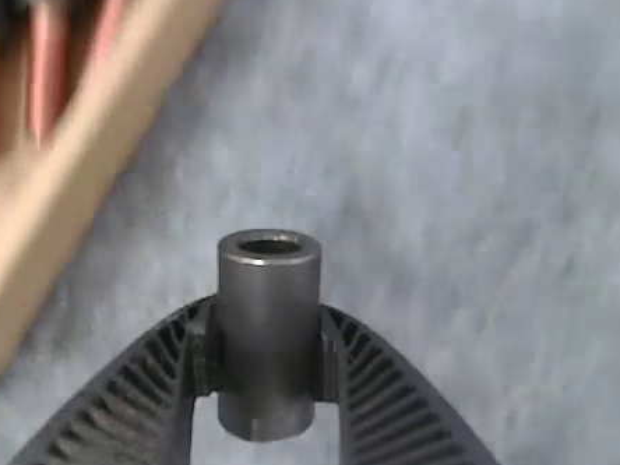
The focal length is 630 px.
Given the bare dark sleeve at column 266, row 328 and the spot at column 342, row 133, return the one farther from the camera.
the spot at column 342, row 133
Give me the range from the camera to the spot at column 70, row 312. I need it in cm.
14.8 cm
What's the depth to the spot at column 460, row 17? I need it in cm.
17.1 cm
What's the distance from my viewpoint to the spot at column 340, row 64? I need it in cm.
16.5 cm
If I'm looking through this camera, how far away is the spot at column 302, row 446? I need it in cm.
15.0 cm
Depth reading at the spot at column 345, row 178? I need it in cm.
16.0 cm
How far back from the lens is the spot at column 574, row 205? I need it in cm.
16.5 cm
